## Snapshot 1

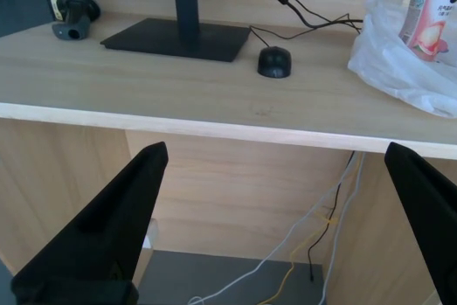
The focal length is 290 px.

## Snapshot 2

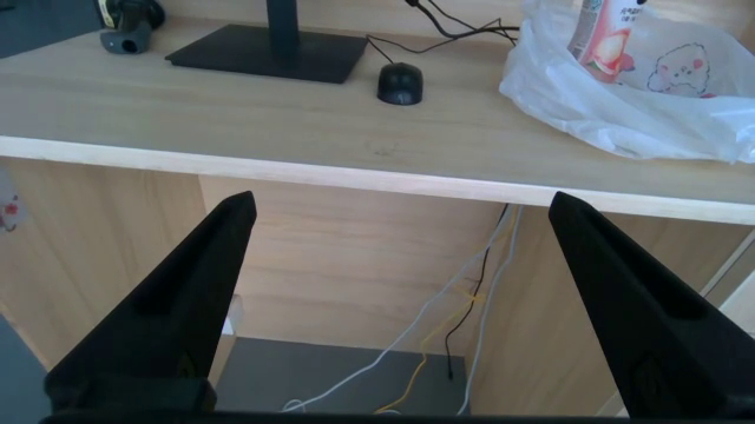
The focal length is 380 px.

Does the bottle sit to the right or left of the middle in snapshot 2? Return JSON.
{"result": "right"}
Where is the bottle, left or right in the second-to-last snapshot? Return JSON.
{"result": "right"}
